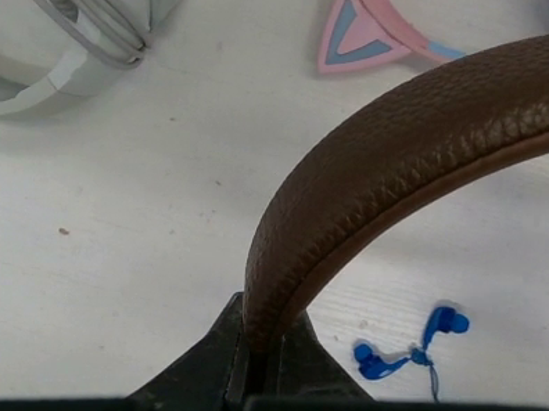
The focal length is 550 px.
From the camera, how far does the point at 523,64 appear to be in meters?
0.084

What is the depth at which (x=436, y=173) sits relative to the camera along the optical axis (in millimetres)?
82

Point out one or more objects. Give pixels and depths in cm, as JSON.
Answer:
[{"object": "brown headband", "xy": [481, 103], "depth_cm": 8.2}]

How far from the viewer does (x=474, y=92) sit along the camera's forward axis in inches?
3.31

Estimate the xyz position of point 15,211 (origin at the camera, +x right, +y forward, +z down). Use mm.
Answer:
(-167, 357, 4)

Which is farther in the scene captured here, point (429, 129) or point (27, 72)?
point (27, 72)

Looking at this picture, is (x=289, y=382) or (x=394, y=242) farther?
(x=394, y=242)

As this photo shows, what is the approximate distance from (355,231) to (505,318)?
0.926 ft

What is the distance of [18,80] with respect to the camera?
13.71 inches

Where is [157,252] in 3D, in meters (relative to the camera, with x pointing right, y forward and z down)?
(-0.074, 0.349, 0.030)

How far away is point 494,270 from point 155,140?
223 millimetres

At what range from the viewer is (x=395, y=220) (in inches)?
3.41

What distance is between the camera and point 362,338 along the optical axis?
0.339m

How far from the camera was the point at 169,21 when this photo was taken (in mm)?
337

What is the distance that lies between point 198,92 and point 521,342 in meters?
0.253

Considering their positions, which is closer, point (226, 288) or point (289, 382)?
point (289, 382)

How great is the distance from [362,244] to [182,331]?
0.283 m

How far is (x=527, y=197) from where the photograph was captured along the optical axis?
0.322 m
